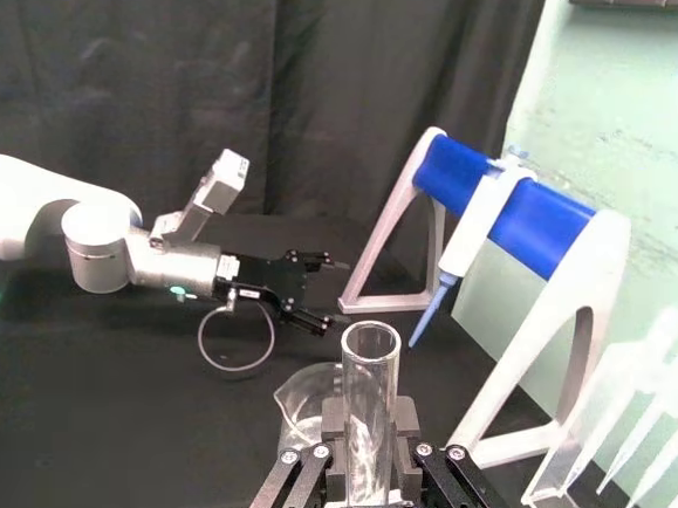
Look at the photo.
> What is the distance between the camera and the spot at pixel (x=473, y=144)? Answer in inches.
Looks like 38 inches.
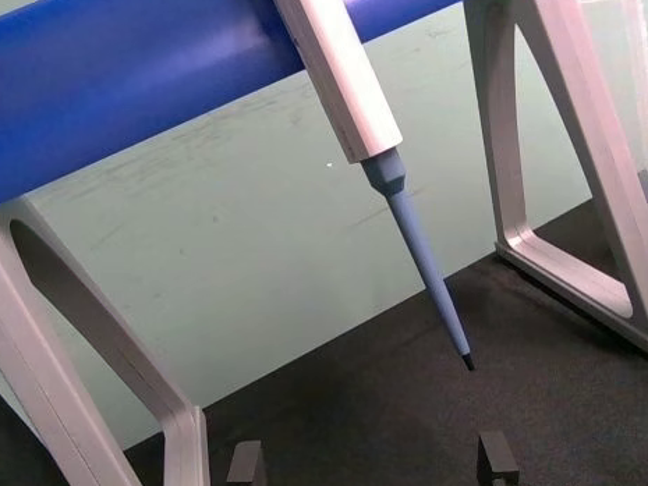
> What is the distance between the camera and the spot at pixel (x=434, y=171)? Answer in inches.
Looks like 29 inches.
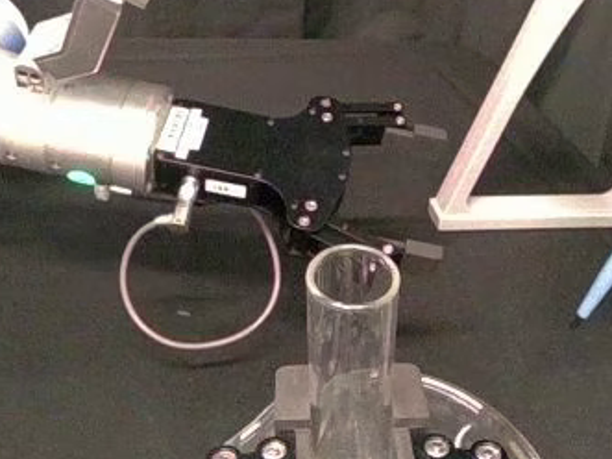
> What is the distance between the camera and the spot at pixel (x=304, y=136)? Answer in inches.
Looks like 15 inches.
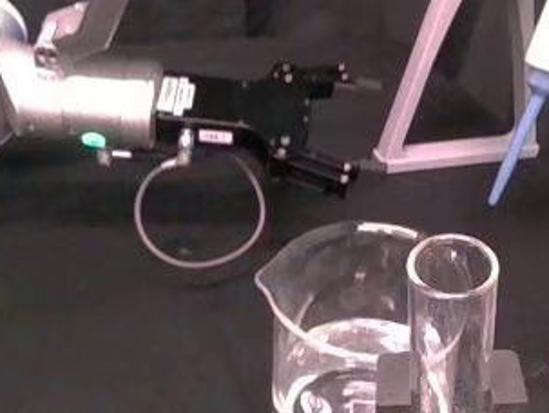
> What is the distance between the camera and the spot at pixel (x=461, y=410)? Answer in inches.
Looks like 5 inches.
